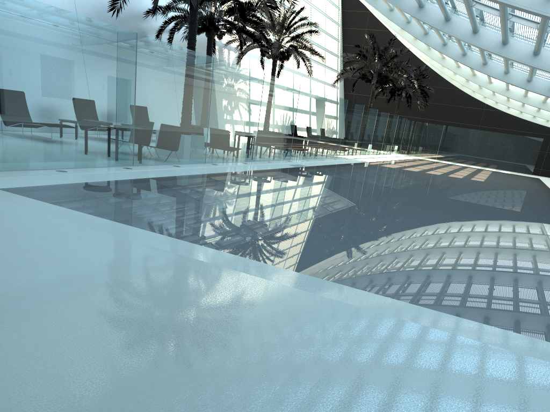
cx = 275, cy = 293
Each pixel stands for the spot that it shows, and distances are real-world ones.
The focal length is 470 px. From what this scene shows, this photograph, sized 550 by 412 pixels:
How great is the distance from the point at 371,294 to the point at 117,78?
7.61 m

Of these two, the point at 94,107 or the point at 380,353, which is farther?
the point at 94,107

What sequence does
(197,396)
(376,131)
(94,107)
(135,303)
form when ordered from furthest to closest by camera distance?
(376,131) → (94,107) → (135,303) → (197,396)

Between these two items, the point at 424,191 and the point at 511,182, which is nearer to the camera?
the point at 424,191

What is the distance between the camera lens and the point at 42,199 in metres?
6.42

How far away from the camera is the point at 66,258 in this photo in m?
4.23

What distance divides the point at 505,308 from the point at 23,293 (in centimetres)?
439

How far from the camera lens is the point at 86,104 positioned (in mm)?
8846

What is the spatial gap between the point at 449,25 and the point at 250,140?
7.21 meters

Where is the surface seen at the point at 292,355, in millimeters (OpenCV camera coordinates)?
(118, 413, 3074)

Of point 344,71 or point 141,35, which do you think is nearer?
point 141,35

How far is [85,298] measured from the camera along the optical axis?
137 inches

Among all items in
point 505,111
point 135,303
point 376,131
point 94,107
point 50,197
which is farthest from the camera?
point 505,111

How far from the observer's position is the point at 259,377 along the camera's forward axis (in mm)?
2765

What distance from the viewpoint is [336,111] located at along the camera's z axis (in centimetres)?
2078

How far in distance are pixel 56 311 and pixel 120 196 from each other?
4.58m

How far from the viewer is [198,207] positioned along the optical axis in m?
7.39

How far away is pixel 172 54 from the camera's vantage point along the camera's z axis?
10547 mm

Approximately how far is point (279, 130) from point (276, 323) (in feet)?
46.2

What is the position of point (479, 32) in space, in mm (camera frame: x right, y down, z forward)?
(6296, -8000, 14388)

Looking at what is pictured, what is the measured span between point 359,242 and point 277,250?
1540 millimetres

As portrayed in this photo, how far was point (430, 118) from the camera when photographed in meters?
38.1

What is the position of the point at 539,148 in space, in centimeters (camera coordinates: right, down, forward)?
(1938, -1062, 3431)
